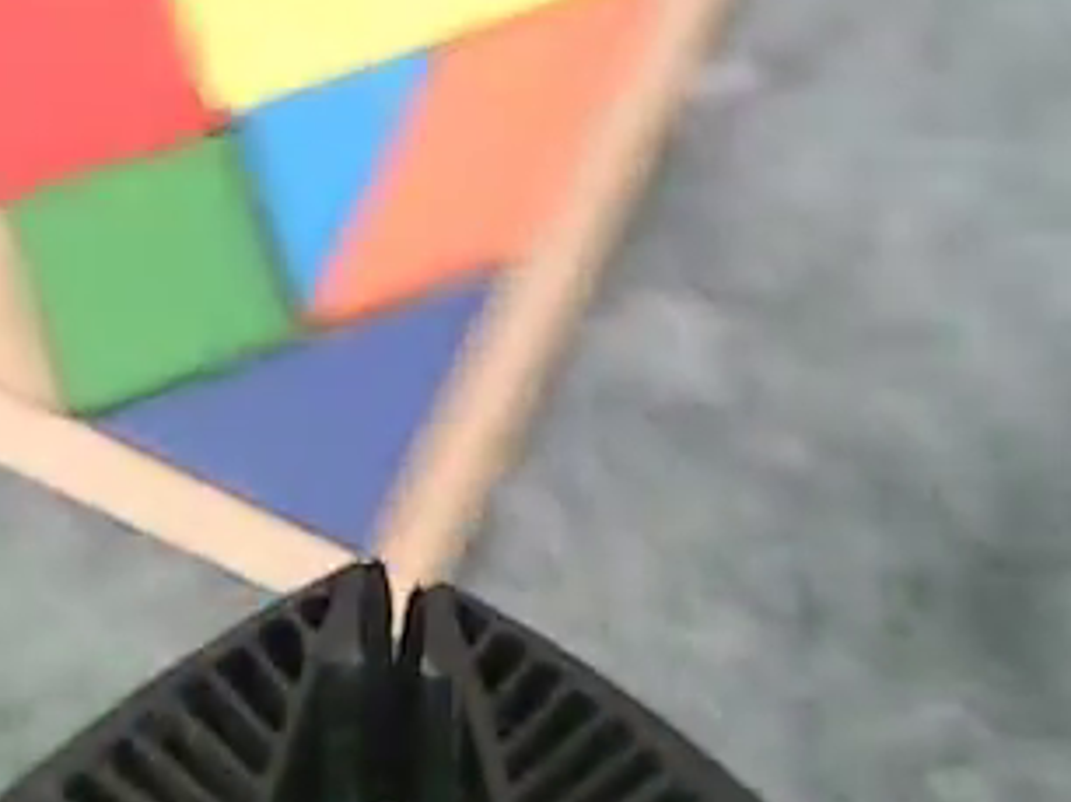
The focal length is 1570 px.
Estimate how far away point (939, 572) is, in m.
0.25
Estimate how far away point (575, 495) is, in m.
0.25
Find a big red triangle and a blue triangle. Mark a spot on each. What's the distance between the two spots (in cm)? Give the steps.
Big red triangle: pixel (50, 71), depth ≈ 25.1 cm
Blue triangle: pixel (316, 141), depth ≈ 25.2 cm
Offset in the image plane ≈ 4.4 cm
Depth offset = 25.2 - 25.1 = 0.1 cm
Straight-line distance = √(offset in the image plane² + depth offset²) = √(4.4² + 0.1²) = 4.4 cm
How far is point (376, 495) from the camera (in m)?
0.24
